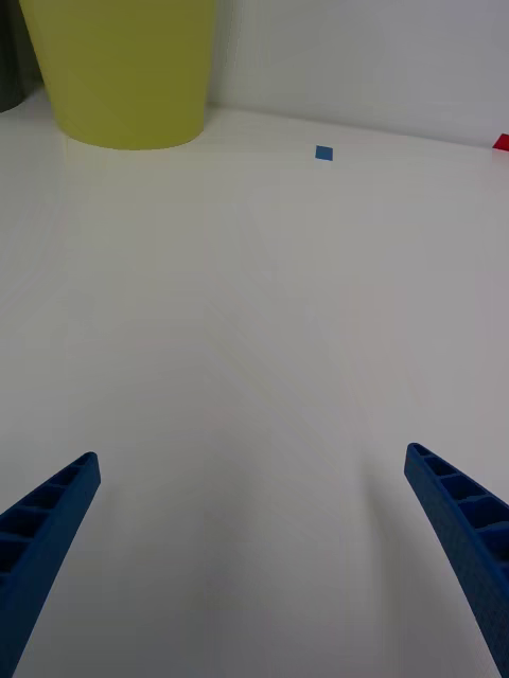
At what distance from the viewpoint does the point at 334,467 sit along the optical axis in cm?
19.0

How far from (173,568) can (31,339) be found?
14.3 cm

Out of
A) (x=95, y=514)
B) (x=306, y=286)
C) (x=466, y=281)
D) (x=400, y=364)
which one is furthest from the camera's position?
(x=466, y=281)

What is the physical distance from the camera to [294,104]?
1.729 feet

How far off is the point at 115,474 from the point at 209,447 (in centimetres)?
4.2

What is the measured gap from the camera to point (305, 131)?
0.51 m

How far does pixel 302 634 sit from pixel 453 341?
0.19 m

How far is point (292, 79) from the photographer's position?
507 millimetres

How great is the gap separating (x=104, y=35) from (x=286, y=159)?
19.6cm

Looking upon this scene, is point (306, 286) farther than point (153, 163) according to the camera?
No

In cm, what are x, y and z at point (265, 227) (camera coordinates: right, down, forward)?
(1.2, -9.2, 33.4)

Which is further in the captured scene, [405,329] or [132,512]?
[405,329]

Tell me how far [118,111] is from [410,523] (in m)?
0.40

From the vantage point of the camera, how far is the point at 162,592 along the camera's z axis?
0.485 feet

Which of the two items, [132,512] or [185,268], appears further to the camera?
[185,268]

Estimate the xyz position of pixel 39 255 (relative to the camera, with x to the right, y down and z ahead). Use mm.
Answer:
(-140, -58, 276)

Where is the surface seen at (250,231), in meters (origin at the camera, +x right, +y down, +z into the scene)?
(0.001, -0.087, 0.327)

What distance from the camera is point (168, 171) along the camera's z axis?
0.39 metres

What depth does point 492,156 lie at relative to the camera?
523 mm

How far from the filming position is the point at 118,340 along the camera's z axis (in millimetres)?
231

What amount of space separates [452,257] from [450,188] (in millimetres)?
145

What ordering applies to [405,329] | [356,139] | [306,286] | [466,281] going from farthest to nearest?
1. [356,139]
2. [466,281]
3. [306,286]
4. [405,329]

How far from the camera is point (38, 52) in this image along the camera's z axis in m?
0.37
